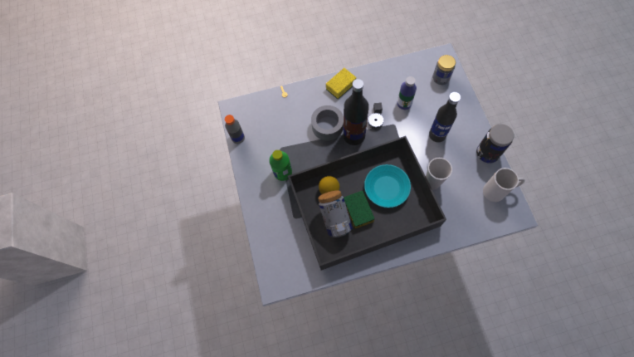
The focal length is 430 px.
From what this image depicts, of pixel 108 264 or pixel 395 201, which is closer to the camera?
pixel 395 201

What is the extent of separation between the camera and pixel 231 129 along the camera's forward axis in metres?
1.376

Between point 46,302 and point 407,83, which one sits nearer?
point 407,83

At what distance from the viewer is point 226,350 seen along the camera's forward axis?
6.022 feet

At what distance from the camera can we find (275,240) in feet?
4.365

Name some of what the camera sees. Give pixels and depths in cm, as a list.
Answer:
- ball (329, 184): 131.7 cm
- sponge (340, 83): 149.5 cm
- mug (504, 181): 132.9 cm
- cup (438, 171): 135.0 cm

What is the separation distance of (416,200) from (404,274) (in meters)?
0.682

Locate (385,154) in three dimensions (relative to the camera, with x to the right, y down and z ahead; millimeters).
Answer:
(230, -81, 1420)

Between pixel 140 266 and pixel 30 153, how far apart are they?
89.7cm

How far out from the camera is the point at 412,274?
1.920 metres

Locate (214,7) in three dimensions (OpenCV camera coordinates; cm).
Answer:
(-60.7, -101.6, 256.9)

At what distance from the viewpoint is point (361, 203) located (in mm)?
1325

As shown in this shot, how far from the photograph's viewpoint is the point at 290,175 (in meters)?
1.328

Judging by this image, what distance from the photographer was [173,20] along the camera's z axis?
2544 millimetres

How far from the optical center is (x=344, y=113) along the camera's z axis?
1294mm

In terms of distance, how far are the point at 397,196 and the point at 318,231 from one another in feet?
0.906

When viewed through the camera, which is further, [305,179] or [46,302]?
[46,302]

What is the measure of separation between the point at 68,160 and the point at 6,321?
2.624 feet
